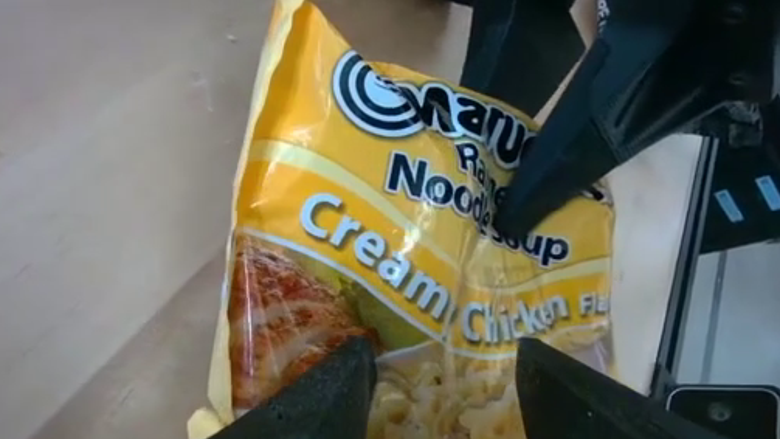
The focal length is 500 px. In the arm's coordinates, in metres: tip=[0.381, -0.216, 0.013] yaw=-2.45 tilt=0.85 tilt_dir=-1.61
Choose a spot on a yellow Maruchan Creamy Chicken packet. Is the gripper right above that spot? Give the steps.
Yellow Maruchan Creamy Chicken packet: pixel (369, 256)
Going straight down, the gripper lands at: (443, 359)
Error right in the image: about -0.022 m
Error up in the image: about 0.018 m
Image right, in the arm's axes = (cos(yaw), sin(yaw)) = (cos(-2.45), sin(-2.45)) = (-0.770, -0.638)
Image up, in the arm's axes = (-sin(yaw), cos(yaw)) = (0.638, -0.770)
Move = error right * image right + error up * image up = -0.022 * (-0.770, -0.638) + 0.018 * (0.638, -0.770) = (0.028, 0.000) m
New position = tip + move = (0.381, -0.216) + (0.028, 0.000) = (0.409, -0.216) m
Distance to move = sqrt(0.028^2 + 0.000^2) = 0.028 m
Lined up (within 0.02 m)? 0.028 >= 0.02, so no
